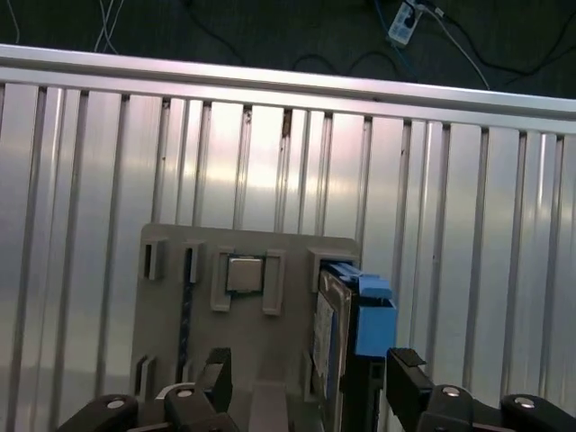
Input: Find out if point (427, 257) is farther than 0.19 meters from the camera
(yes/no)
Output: Yes.
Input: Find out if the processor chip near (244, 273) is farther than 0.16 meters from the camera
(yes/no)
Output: Yes.
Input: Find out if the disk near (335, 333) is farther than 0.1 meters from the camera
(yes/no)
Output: Yes.
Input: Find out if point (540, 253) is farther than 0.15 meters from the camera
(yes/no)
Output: Yes.
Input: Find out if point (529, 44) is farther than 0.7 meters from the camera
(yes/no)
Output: Yes.
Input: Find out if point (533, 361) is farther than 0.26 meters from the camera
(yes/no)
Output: Yes.
